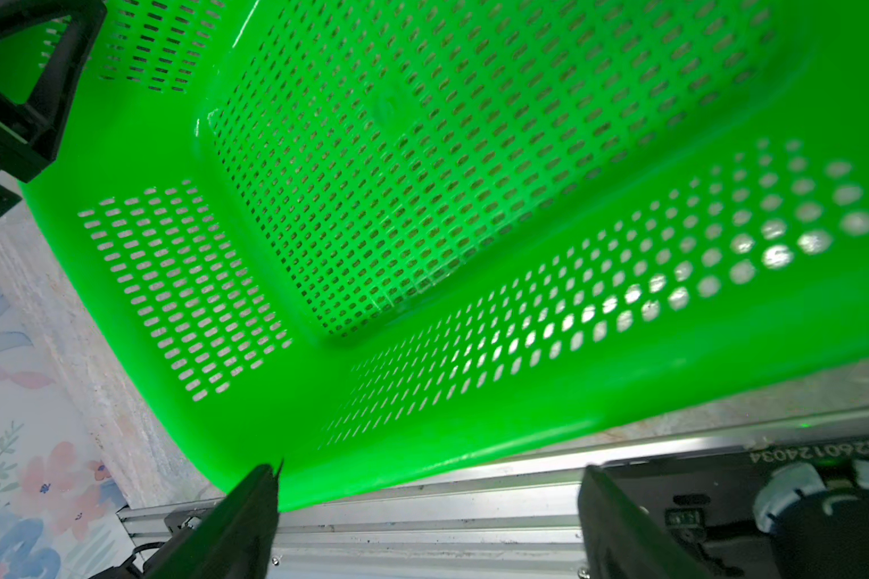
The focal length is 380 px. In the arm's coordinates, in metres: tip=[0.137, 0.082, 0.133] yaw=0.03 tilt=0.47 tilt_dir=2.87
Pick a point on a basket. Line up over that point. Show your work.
Basket: pixel (443, 161)
Going straight down, the gripper lands at: (493, 389)
Offset right in the image ~ -0.060 m
Offset up in the image ~ 0.062 m
Image right, in the arm's axes = (cos(yaw), sin(yaw)) = (cos(0.03), sin(0.03)) = (1.000, 0.030)
Image up, in the arm's axes = (-sin(yaw), cos(yaw)) = (-0.030, 1.000)
Move = offset right * image right + offset up * image up = -0.060 * (1.000, 0.030) + 0.062 * (-0.030, 1.000) = (-0.062, 0.060) m
New position = tip + move = (0.137, 0.082) + (-0.062, 0.060) = (0.075, 0.142) m
Distance to move = sqrt((-0.062)**2 + 0.060**2) = 0.086 m
Lined up to begin with (within 0.02 m)? 0.086 >= 0.02, so no
